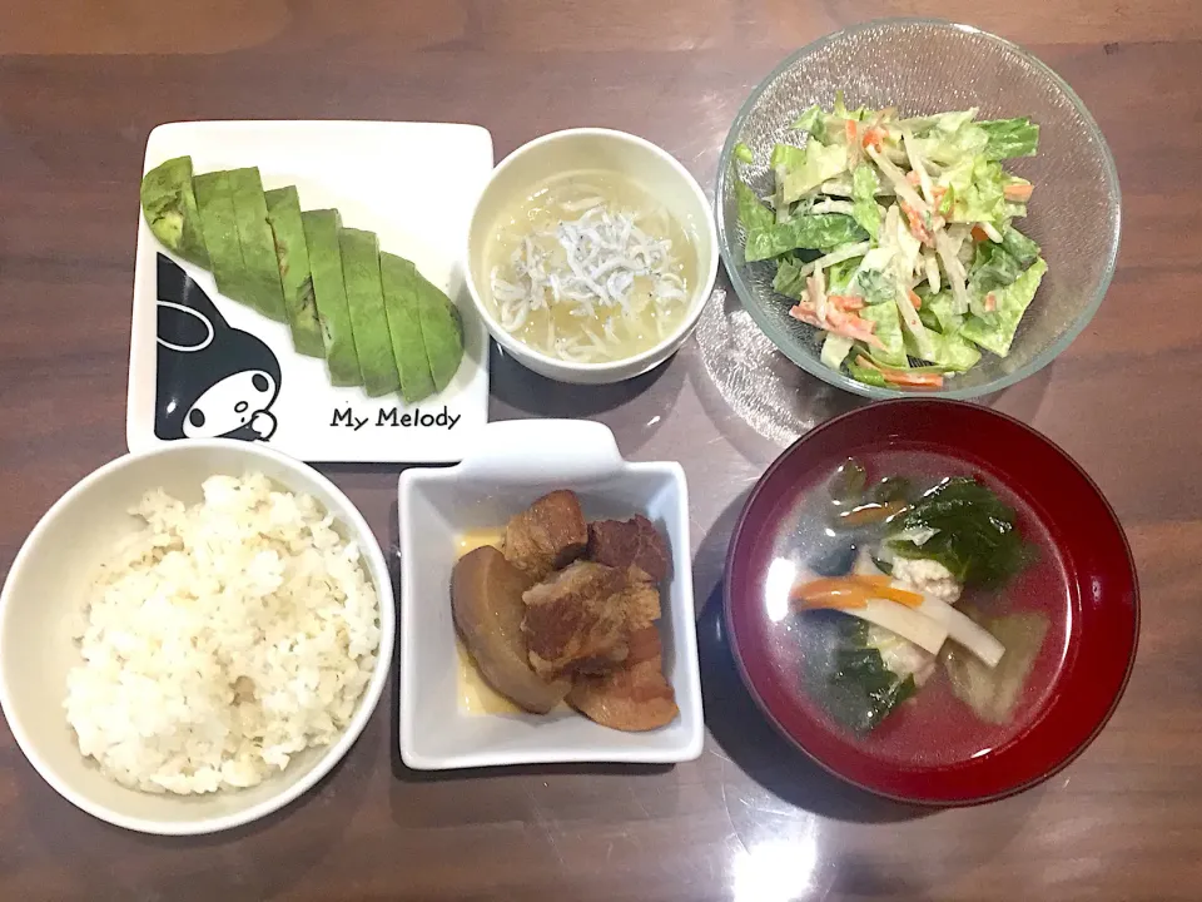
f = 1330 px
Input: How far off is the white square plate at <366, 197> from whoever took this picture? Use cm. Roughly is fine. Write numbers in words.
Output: forty-four centimetres
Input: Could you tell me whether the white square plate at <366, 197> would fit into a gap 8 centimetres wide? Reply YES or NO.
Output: NO
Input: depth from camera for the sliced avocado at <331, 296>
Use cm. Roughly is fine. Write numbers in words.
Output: forty-one centimetres
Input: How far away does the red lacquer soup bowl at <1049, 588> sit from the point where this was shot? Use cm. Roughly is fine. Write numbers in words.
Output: forty centimetres
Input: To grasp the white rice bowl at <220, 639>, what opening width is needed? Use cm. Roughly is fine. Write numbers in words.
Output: ten centimetres
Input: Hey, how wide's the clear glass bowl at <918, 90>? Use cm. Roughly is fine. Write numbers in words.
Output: thirteen centimetres
